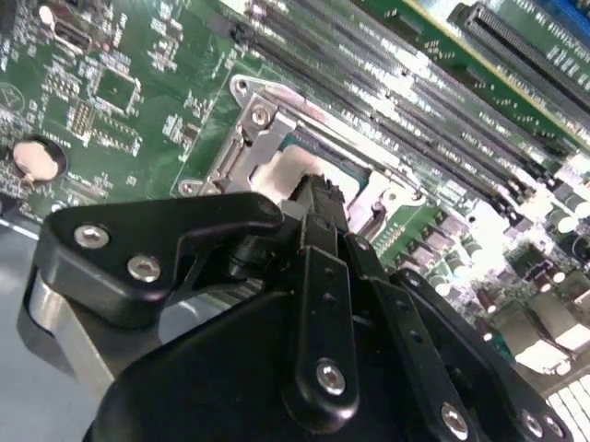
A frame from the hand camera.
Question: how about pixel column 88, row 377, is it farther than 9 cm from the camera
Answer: No

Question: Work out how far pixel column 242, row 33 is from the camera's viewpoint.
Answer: 13.0 cm.

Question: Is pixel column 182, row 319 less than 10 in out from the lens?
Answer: Yes

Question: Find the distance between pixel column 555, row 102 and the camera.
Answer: Approximately 14.5 cm.

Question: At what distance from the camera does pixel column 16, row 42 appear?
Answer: It's roughly 14.7 cm from the lens.

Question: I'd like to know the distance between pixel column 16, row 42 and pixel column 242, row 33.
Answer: I get 9.6 cm.

